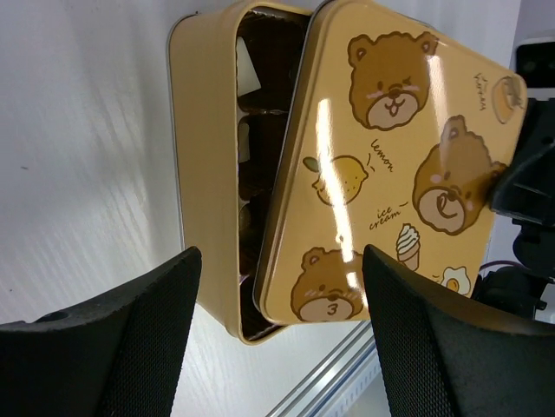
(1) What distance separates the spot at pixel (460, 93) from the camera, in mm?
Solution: The depth is 205 mm.
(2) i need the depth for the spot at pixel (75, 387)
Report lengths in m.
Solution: The spot at pixel (75, 387) sits about 0.063 m away.
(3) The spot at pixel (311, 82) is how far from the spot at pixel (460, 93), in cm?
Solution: 10.6 cm or so.
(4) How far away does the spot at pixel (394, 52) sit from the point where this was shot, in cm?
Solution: That's 17.0 cm.
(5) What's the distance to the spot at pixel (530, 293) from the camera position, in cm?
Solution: Depth: 43.6 cm.
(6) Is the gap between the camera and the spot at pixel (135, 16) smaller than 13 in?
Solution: Yes.
